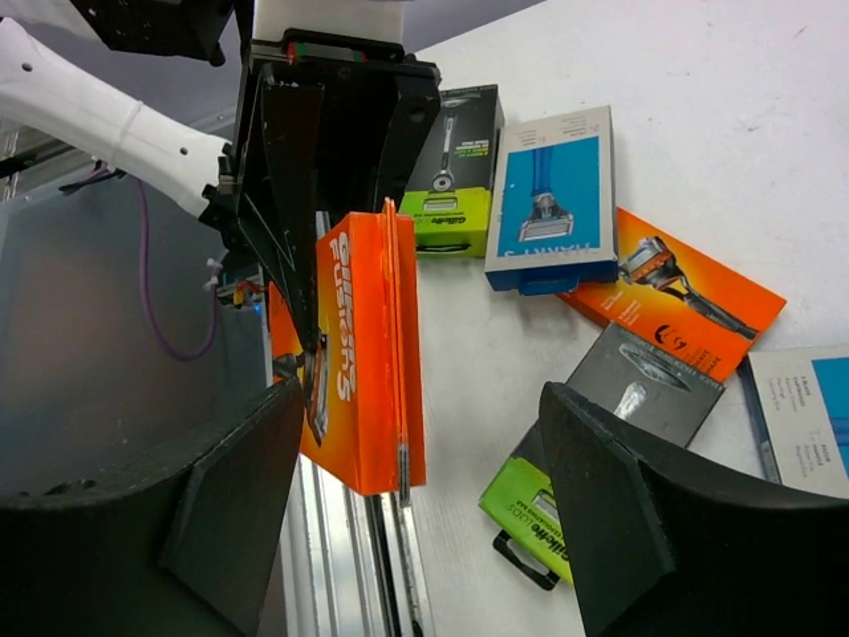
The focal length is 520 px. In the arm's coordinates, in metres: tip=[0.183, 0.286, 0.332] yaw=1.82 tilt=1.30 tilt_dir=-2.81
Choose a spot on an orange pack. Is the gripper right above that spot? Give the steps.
Orange pack: at (366, 441)
Going straight down, the gripper lands at: (519, 485)
Offset right in the image ≈ -0.025 m
Offset up in the image ≈ -0.010 m (measured parallel to the ground, though from here the point appears above the landing spot)
Image right, in the arm's axes = (cos(yaw), sin(yaw)) = (cos(1.82), sin(1.82)) = (-0.247, 0.969)
Image up, in the arm's axes = (-sin(yaw), cos(yaw)) = (-0.969, -0.247)
Move = offset right · image right + offset up · image up = -0.025 · (-0.247, 0.969) + (-0.010) · (-0.969, -0.247) = (0.016, -0.022) m
Target = tip + move = (0.183, 0.286) + (0.016, -0.022) = (0.199, 0.264) m
Distance to move = √(0.016² + (-0.022)²) = 0.027 m
Lined up (within 0.02 m)? 0.027 ≥ 0.02, so no
